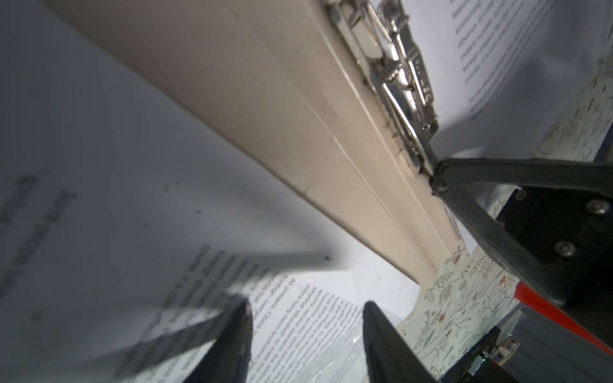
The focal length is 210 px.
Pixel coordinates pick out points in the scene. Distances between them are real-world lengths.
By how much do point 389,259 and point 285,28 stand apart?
0.382 feet

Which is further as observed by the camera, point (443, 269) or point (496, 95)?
point (443, 269)

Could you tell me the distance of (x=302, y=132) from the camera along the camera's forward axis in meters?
0.072

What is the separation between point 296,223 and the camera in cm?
8.2

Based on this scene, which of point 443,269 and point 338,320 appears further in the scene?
point 443,269

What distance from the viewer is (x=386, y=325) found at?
0.256 feet

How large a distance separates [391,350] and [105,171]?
9.1 centimetres

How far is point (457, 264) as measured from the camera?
200 millimetres

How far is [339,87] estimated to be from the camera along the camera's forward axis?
0.238ft

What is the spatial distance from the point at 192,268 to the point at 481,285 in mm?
333

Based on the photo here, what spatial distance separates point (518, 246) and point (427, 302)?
0.358 feet

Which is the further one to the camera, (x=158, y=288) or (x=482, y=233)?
(x=482, y=233)

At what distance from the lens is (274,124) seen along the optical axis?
0.066 metres

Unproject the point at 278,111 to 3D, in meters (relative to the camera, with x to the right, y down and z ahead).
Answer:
(-0.009, -0.023, 0.066)

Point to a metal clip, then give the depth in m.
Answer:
[397, 76], 0.081 m

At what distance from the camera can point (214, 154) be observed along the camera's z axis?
2.38 inches

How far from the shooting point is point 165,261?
0.063 meters

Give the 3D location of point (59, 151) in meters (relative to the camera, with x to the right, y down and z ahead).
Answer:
(-0.053, -0.008, 0.046)
